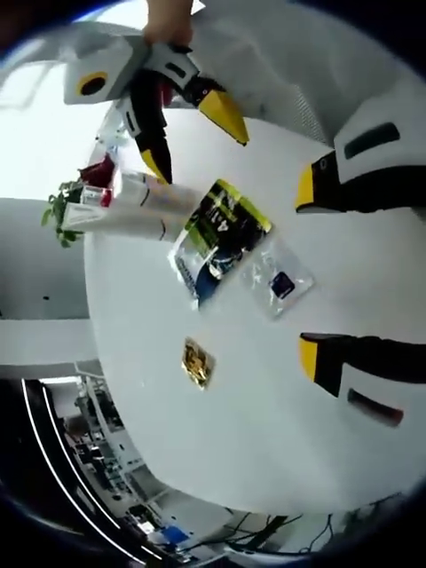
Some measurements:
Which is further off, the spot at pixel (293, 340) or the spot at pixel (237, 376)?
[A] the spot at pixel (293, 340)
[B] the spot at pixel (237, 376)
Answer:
B
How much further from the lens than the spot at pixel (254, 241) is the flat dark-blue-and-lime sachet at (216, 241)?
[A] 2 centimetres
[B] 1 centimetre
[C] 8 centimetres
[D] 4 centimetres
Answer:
D
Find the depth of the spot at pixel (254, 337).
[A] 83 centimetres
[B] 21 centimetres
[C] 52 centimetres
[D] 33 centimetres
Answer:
B
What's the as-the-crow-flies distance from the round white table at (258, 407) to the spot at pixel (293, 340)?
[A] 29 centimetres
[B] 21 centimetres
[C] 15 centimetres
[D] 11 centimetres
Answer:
D
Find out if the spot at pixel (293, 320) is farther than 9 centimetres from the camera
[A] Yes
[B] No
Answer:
A
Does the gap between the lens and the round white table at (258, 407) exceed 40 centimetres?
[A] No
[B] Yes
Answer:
A
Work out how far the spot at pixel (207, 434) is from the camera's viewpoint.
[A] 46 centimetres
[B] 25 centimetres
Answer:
B
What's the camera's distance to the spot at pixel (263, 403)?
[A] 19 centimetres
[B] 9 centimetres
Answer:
A
